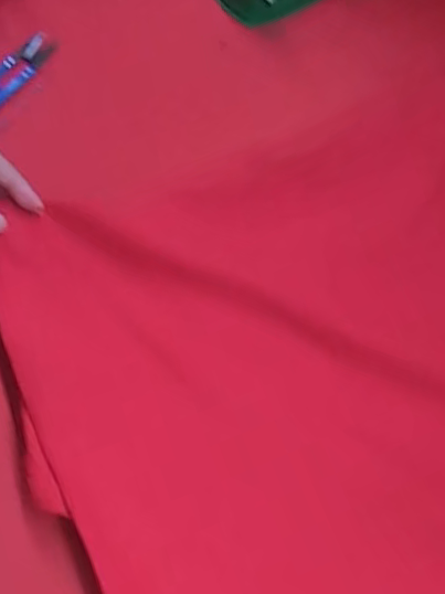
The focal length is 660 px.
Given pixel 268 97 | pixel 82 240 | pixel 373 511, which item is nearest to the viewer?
pixel 373 511

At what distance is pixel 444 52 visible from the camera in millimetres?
501

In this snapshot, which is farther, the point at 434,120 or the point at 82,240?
the point at 434,120

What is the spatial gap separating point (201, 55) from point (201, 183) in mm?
118

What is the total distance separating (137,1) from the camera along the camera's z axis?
0.526 metres

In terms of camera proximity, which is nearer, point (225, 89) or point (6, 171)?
point (6, 171)

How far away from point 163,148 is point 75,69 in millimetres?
97

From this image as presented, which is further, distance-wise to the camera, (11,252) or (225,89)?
(225,89)

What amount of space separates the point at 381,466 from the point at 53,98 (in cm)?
33.0

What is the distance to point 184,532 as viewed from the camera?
0.365 meters

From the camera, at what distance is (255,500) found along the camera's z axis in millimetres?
374

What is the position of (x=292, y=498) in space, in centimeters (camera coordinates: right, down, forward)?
(3.8, 11.2, 37.4)

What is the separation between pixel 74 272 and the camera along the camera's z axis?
0.406 metres

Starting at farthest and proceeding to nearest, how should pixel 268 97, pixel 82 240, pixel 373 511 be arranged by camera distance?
1. pixel 268 97
2. pixel 82 240
3. pixel 373 511

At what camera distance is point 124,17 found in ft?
1.678

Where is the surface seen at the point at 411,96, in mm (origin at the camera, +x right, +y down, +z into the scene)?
(136, -146, 480)

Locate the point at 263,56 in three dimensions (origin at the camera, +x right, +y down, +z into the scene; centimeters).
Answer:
(3.1, -18.4, 49.9)

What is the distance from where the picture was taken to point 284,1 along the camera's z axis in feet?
1.651

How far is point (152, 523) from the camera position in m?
0.363

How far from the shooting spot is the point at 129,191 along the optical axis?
0.429 metres

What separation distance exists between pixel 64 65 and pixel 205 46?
10.9 centimetres

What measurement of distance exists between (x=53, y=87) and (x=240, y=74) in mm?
139

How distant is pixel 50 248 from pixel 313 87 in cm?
22.6
